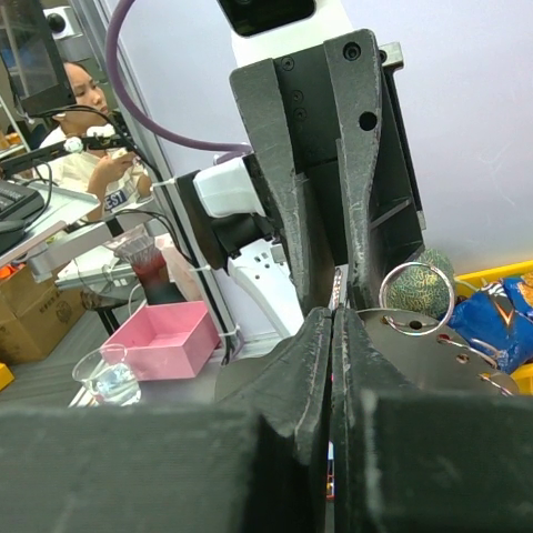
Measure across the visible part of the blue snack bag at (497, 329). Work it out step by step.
Real size ~ 12.2 cm
Edges: (464, 301), (530, 358)
Apparent size = sqrt((530 - 464)**2 + (358 - 301)**2) = 87 px
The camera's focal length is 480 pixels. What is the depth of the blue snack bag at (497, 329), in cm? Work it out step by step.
Distance = focal length * real size / apparent size = 480 * 12.2 / 87 = 67.3 cm
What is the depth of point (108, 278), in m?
1.337
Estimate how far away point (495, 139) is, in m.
0.710
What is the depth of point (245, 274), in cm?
55.9
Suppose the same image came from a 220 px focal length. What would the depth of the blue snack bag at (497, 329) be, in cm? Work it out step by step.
Distance = focal length * real size / apparent size = 220 * 12.2 / 87 = 30.9 cm
